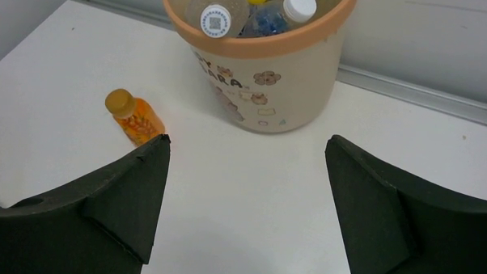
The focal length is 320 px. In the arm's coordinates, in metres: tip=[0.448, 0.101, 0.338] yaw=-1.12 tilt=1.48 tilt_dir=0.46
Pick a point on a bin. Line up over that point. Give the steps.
Bin: at (273, 82)
Where the gripper would land: (286, 261)
Gap right in the image ≈ 0.005 m (measured parallel to the ground, though from here the point appears left of the landing spot)
Gap up in the image ≈ 0.178 m
Image right, in the arm's axes = (cos(yaw), sin(yaw)) = (cos(-1.12), sin(-1.12)) = (0.436, -0.900)
Image up, in the arm's axes = (-sin(yaw), cos(yaw)) = (0.900, 0.436)
Move = gap right * image right + gap up * image up = 0.005 * (0.436, -0.900) + 0.178 * (0.900, 0.436) = (0.162, 0.073) m
New position = tip + move = (0.448, 0.101) + (0.162, 0.073) = (0.610, 0.174) m
Distance to move = sqrt(0.162^2 + 0.073^2) = 0.178 m
Lined up to begin with (within 0.02 m)? 0.178 >= 0.02, so no
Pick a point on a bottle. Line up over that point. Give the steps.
Bottle: at (137, 118)
Where the gripper would land: (286, 261)
Gap right in the image ≈ -0.214 m
Gap up in the image ≈ 0.194 m
Image right, in the arm's axes = (cos(yaw), sin(yaw)) = (cos(-1.12), sin(-1.12)) = (0.436, -0.900)
Image up, in the arm's axes = (-sin(yaw), cos(yaw)) = (0.900, 0.436)
Move = gap right * image right + gap up * image up = -0.214 * (0.436, -0.900) + 0.194 * (0.900, 0.436) = (0.081, 0.277) m
New position = tip + move = (0.448, 0.101) + (0.081, 0.277) = (0.529, 0.378) m
Distance to move = sqrt(0.081^2 + 0.277^2) = 0.289 m
Lined up to begin with (within 0.02 m)? 0.289 >= 0.02, so no
